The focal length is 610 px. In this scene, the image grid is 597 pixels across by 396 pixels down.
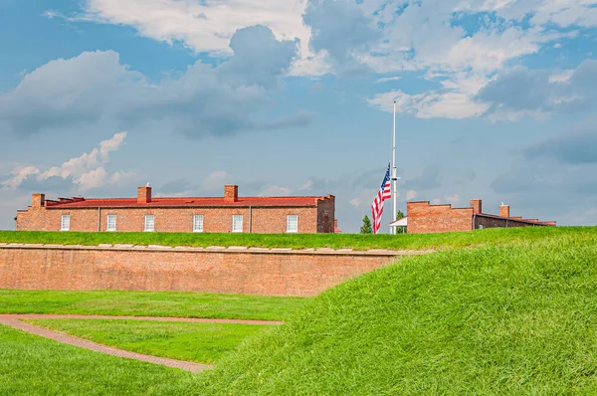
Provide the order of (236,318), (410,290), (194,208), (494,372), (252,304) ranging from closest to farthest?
(494,372) < (410,290) < (236,318) < (252,304) < (194,208)

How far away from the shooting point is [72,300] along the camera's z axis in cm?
2253

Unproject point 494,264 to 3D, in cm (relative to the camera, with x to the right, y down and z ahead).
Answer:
(282, 95, 884)

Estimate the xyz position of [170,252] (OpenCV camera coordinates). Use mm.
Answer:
(-5806, 2463, 27828)

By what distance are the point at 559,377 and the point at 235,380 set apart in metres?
4.19

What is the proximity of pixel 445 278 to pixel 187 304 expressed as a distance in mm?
13982

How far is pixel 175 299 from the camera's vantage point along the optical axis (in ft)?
76.8

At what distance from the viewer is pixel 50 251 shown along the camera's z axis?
97.2 feet

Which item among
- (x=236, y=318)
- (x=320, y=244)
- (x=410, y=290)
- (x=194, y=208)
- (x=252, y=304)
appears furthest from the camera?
(x=194, y=208)

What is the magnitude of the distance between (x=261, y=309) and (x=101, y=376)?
1016 centimetres

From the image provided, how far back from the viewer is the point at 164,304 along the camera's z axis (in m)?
21.1

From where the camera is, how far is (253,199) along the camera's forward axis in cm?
3791

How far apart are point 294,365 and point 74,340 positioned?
7289 millimetres

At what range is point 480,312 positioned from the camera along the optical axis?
25.1 feet

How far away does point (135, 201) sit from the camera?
39875 mm

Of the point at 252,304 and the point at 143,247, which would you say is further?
the point at 143,247

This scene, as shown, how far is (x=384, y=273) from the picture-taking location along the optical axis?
9.84 metres

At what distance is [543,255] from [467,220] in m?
23.8

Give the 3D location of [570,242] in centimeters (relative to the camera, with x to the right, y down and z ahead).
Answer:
(416, 68, 938)

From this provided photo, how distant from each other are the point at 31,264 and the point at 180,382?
77.4ft

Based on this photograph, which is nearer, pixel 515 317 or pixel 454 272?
pixel 515 317

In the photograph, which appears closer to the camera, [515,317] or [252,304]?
[515,317]

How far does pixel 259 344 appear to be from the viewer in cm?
940
